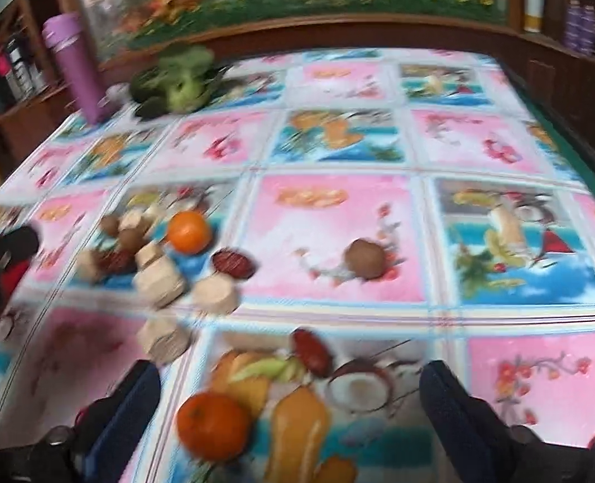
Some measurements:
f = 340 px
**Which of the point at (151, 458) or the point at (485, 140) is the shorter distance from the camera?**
the point at (151, 458)

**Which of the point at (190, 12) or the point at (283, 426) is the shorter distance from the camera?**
the point at (283, 426)

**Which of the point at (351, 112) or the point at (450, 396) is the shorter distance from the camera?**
the point at (450, 396)

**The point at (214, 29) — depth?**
1.127 m

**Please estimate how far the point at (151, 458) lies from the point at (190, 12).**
1.449 m

